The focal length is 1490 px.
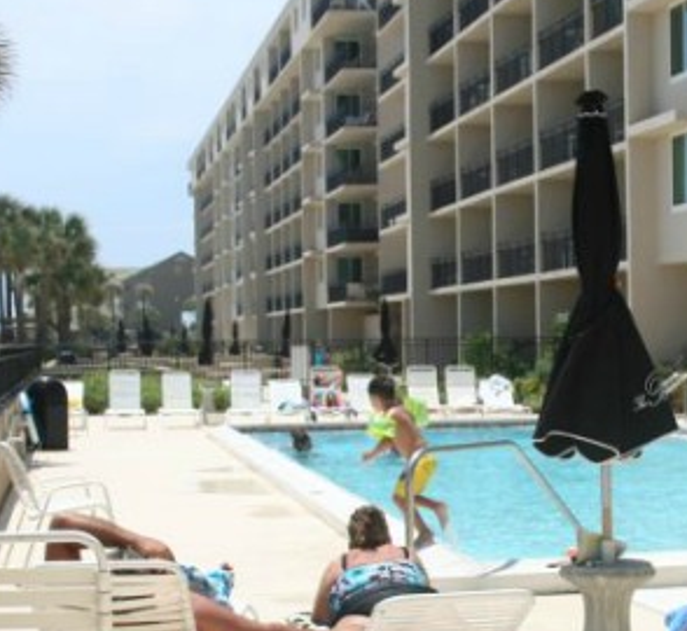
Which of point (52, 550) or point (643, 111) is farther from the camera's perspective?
point (643, 111)

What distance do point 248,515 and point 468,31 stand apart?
31.4 m

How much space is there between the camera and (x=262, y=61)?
78.1 m

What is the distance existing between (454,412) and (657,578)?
19.3 meters

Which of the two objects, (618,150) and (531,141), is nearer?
(618,150)

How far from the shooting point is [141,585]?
574 centimetres

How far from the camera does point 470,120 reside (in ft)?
142

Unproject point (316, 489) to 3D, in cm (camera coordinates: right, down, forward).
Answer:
(-26, 166, 1409)

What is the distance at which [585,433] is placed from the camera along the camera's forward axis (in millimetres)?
5851

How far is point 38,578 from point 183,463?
1576 cm

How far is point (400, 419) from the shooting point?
11028 mm

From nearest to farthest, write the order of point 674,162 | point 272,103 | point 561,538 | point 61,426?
point 561,538 → point 61,426 → point 674,162 → point 272,103

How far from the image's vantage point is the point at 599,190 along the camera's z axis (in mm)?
6006

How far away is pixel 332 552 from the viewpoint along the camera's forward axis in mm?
11156

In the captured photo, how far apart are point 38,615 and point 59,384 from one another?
18.9 m

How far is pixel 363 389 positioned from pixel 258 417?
248 cm

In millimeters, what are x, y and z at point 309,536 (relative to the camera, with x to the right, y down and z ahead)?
(-278, 1808, 12127)

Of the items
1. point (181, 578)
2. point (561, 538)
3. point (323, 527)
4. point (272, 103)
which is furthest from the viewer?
point (272, 103)

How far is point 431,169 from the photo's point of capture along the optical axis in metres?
48.1

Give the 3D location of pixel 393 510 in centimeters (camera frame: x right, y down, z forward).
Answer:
(56, 220, 1673)

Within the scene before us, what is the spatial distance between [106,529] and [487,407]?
75.0 ft

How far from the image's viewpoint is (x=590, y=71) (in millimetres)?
34243

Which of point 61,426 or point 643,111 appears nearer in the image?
point 61,426
